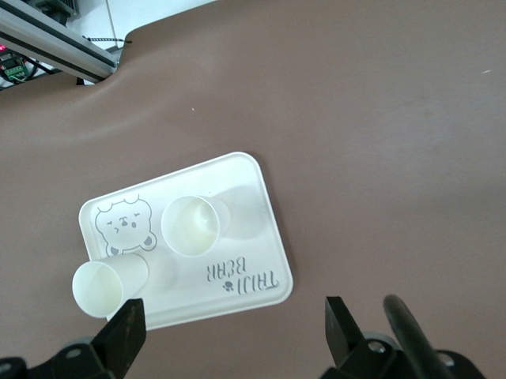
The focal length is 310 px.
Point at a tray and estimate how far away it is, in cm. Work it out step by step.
Location: (243, 275)
Endpoints: (163, 175), (205, 317)
Apparent span = sqrt((205 - 163)^2 + (317 - 175)^2) = 148 px
Real span: about 22.3 cm
Depth = focal length * real span / apparent span = 310 * 22.3 / 148 = 46.7 cm
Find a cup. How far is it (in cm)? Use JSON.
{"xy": [104, 283], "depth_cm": 41.5}
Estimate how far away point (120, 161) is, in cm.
48.0
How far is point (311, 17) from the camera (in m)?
0.410
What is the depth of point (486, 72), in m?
0.370
